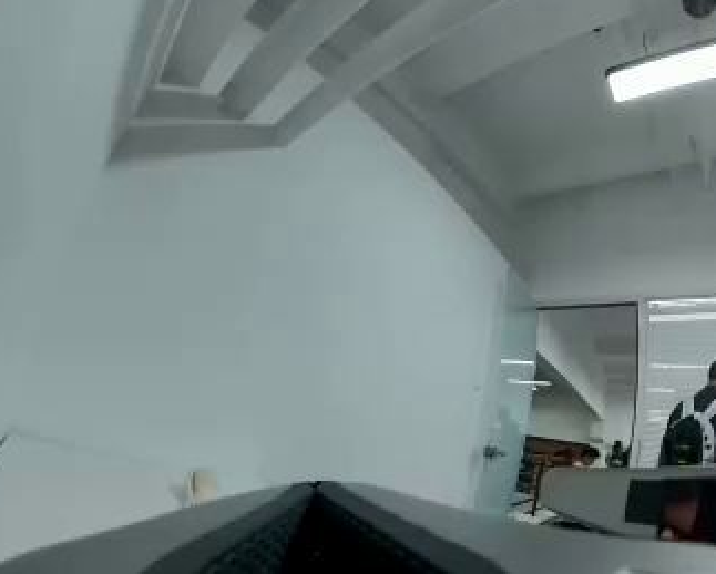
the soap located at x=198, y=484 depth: 86.1 cm
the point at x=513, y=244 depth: 319.9 cm
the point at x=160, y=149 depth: 94.0 cm
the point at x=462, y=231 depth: 221.3 cm
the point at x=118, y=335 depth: 79.0 cm
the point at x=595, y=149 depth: 267.6 cm
